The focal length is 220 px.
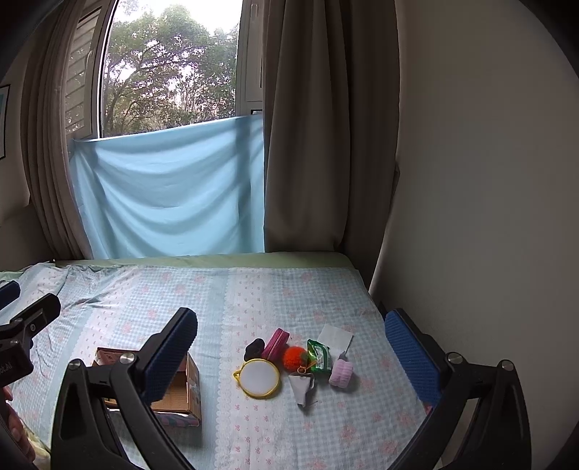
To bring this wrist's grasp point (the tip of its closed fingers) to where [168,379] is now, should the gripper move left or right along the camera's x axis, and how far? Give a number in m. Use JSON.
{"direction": "left", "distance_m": 0.055}

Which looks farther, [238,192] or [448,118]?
[238,192]

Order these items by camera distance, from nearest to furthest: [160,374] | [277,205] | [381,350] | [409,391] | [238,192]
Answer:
[160,374]
[409,391]
[381,350]
[277,205]
[238,192]

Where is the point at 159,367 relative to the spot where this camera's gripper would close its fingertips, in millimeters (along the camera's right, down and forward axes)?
(-55, 14, -60)

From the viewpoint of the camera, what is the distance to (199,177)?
994 millimetres

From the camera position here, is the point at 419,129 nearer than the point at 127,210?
Yes

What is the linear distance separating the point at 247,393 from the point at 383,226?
35.16 inches

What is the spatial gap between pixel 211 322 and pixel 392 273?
0.79 m

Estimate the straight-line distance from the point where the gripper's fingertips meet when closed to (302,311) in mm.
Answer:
612

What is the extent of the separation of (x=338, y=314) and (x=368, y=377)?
248 millimetres

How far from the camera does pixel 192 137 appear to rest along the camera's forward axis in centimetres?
90.1

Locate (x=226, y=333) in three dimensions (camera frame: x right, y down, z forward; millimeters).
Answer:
(-195, 267, 620)

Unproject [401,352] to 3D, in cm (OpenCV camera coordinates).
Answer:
(5.6, 5.4, 9.3)

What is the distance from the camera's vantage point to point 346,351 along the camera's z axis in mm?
575

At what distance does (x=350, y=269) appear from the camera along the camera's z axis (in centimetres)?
92.0

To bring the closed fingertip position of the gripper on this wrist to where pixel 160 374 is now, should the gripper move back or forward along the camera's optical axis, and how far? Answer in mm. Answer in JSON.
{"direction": "back", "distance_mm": 60}

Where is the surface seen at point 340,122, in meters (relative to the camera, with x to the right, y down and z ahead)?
(0.190, -0.471, 0.733)

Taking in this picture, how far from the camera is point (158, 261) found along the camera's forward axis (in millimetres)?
892

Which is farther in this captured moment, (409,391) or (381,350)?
(381,350)

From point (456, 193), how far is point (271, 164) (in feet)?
2.29

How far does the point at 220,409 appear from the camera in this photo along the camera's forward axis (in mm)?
408

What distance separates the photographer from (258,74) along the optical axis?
0.80 m

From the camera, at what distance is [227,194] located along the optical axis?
1063mm

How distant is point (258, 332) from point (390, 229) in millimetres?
737

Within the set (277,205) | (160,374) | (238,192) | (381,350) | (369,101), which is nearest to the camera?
(160,374)

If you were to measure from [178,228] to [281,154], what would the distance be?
687 millimetres

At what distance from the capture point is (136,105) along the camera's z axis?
30.88 inches
